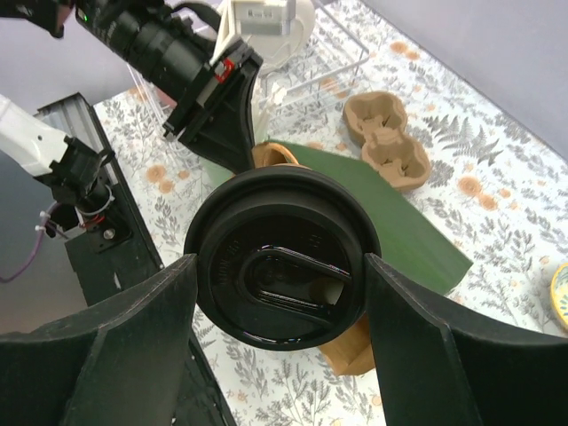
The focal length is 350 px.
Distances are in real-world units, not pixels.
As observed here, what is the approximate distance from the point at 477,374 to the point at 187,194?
619mm

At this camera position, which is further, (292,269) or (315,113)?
(315,113)

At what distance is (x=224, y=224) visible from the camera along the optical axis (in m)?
0.137

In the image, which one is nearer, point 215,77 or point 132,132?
point 215,77

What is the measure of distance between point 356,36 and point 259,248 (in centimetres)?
81.7

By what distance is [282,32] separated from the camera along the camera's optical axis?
26.0cm

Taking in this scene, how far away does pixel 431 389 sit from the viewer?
0.260ft

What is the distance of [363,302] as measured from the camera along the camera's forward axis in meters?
0.147

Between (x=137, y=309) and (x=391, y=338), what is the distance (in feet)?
0.246

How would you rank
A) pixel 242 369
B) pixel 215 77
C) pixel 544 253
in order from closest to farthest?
pixel 215 77
pixel 242 369
pixel 544 253

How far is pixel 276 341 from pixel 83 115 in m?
0.786

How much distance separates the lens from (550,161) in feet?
2.050

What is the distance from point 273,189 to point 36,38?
30.19 inches

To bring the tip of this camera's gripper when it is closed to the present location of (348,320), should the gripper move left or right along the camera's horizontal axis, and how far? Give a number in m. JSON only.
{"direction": "right", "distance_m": 0.029}

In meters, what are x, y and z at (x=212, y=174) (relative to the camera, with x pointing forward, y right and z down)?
(0.523, -0.108, -0.064)

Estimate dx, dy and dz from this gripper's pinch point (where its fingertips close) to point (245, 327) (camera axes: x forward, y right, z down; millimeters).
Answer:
(9, -16, 31)

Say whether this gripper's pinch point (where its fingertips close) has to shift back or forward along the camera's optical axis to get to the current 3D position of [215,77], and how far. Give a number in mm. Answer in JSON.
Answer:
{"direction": "forward", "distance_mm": 133}

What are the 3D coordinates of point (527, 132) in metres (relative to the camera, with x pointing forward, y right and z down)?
(0.659, 0.465, -0.161)

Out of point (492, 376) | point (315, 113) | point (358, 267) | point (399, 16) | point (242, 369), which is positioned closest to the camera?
point (492, 376)

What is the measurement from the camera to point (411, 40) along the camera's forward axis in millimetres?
805

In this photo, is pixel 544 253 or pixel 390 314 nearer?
pixel 390 314

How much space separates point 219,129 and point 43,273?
1.522ft

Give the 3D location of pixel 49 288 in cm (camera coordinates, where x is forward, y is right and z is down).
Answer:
(57.0, -38.9, 11.9)

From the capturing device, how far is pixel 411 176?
23.09 inches

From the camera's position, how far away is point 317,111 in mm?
715

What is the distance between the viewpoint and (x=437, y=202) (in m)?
0.598

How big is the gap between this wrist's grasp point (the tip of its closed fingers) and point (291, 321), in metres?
0.029
